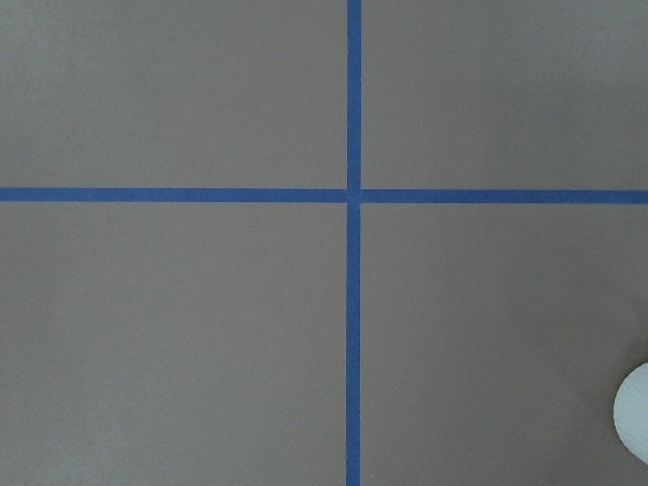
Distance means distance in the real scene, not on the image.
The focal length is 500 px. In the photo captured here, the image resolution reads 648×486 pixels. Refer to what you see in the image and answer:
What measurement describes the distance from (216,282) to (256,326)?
0.04 meters

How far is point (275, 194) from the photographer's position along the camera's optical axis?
1.163ft

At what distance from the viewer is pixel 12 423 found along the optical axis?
352 mm

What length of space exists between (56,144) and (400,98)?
246 millimetres

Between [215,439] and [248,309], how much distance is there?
9.5 cm

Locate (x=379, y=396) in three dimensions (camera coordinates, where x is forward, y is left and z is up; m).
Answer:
(0.355, -0.040, -0.109)

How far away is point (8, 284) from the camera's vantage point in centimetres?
35.2

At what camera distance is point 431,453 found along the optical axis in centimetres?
35.5

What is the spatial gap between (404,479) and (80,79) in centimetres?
36.6

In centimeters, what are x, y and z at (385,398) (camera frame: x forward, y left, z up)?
(35.5, -4.4, -11.0)

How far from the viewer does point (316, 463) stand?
35.4cm

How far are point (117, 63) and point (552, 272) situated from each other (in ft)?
1.12

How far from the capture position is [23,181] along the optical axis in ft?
1.16

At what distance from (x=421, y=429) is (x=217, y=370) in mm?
151

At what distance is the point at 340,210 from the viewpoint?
35.5 cm

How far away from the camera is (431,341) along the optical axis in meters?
0.35

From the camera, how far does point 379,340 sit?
355 millimetres

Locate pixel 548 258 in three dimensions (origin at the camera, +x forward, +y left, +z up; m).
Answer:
(0.357, -0.160, -0.011)
